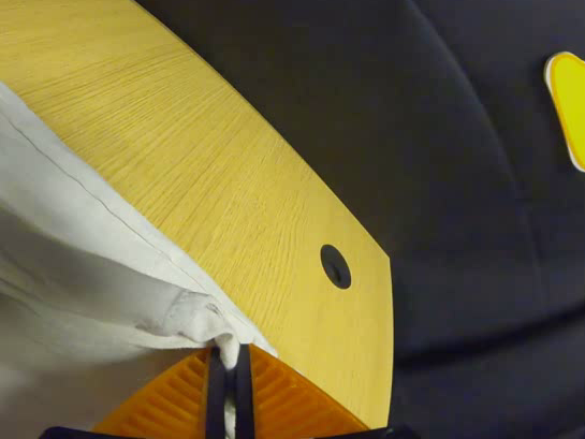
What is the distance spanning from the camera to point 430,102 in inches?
14.01

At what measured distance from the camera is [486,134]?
36.3 centimetres

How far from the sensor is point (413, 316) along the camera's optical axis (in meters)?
0.60

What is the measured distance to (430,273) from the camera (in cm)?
57.2

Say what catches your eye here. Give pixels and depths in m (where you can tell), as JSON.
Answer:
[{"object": "black booth wall", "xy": [502, 126], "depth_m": 0.345}, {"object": "table", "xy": [180, 126]}]

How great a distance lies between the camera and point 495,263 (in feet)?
1.67

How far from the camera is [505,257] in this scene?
497mm

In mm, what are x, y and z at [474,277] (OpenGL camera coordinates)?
(321, -116, -532)

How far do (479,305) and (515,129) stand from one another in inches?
13.71

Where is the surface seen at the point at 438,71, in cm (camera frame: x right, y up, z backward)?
(16.9, 17.7, -32.3)

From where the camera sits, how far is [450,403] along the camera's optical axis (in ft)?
1.56

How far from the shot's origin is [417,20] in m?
0.28
